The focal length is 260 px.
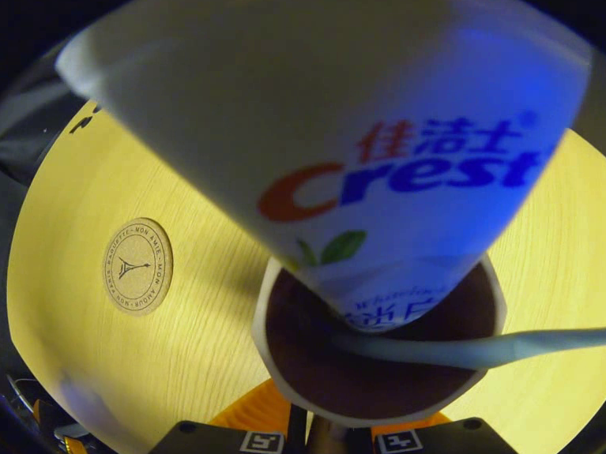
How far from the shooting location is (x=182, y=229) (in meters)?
0.19

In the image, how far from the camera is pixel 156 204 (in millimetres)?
203

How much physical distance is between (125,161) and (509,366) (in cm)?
43.9

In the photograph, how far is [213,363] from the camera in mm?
158

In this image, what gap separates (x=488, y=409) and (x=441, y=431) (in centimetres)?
15.0

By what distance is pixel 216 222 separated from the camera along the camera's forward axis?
0.618 ft

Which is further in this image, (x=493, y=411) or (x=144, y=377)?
(x=144, y=377)

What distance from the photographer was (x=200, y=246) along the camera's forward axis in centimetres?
18.5

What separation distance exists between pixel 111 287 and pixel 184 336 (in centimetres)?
10.0

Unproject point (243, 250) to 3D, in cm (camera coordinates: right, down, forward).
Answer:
(-4.3, 1.9, 17.9)

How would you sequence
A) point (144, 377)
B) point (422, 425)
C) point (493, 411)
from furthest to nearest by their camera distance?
point (144, 377) → point (493, 411) → point (422, 425)

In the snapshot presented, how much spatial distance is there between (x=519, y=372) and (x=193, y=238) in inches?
11.84

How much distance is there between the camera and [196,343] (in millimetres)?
164

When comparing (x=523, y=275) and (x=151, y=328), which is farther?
(x=151, y=328)

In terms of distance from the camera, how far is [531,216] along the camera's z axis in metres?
0.15

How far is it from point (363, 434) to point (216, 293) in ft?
0.47

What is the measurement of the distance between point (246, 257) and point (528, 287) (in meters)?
0.23

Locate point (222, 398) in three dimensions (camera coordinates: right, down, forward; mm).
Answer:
(-68, 148, 148)

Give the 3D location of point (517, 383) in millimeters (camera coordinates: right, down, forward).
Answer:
(179, 144, 113)

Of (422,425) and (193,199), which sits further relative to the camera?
(193,199)

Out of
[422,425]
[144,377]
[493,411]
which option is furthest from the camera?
[144,377]

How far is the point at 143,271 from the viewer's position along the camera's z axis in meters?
0.18

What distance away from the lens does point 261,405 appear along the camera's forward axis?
82mm
